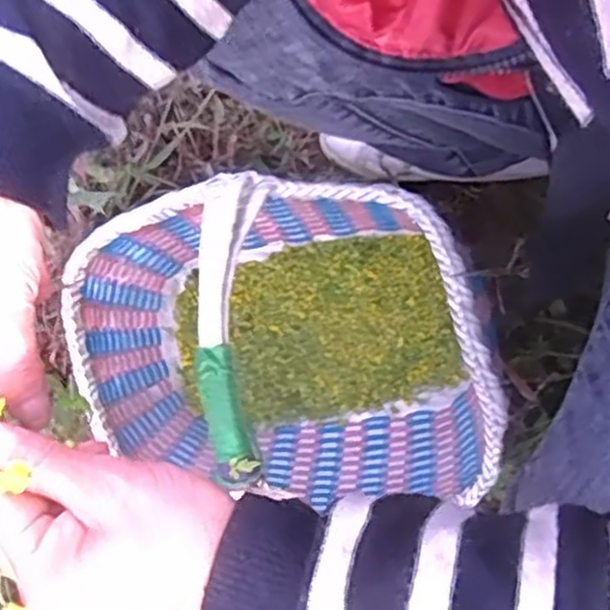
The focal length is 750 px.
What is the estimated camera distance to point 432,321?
25.88 inches

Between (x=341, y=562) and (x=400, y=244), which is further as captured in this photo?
(x=400, y=244)

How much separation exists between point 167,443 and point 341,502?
1.383 feet

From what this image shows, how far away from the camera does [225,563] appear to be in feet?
0.796

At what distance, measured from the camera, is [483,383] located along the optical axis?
1.681ft

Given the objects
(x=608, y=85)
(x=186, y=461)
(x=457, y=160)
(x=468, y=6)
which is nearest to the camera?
(x=608, y=85)

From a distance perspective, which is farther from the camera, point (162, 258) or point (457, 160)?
point (162, 258)

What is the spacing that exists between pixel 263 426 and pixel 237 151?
25.7cm

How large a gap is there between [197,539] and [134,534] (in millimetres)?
21

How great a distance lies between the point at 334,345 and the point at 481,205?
18.5cm

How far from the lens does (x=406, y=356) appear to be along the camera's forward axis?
66.4 centimetres

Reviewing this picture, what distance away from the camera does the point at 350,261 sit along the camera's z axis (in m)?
0.662

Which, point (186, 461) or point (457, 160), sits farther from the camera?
point (186, 461)

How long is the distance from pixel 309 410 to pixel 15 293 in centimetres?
43.6

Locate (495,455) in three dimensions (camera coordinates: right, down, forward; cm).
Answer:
(13.3, 10.5, 52.3)

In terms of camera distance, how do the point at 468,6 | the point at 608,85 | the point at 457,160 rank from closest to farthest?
the point at 608,85 < the point at 468,6 < the point at 457,160

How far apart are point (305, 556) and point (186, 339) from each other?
1.595 ft

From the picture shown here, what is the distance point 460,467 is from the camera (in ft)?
1.908

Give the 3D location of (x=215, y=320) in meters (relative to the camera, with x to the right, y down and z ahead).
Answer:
(-0.056, 0.010, 0.467)

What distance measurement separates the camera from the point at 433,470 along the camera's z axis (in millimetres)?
597

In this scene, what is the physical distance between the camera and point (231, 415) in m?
0.456

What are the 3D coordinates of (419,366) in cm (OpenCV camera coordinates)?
(10.2, 5.5, 66.7)

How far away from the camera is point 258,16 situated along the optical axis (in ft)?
1.186
